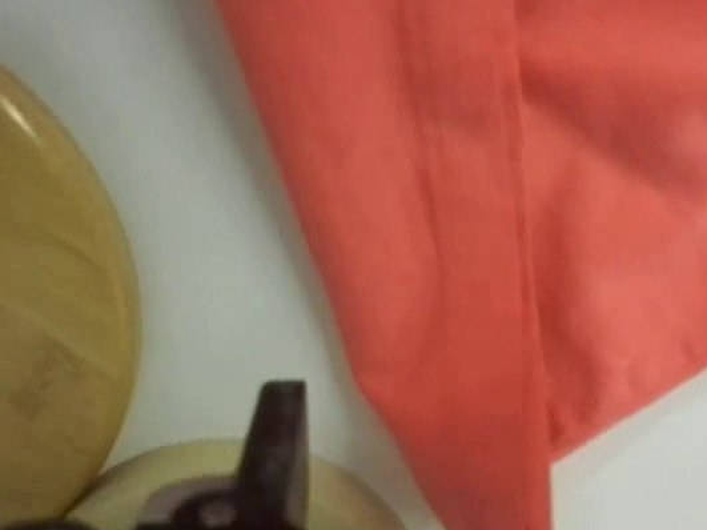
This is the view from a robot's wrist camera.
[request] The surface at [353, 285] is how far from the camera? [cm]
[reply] Approximately 23.9 cm.
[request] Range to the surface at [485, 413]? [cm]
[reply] Maybe 24.1 cm.
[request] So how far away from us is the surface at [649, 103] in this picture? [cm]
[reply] It's 22.7 cm away.
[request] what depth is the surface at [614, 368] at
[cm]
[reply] Around 24.8 cm.
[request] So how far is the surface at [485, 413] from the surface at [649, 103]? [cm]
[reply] approx 8.4 cm
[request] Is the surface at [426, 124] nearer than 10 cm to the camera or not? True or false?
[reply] False
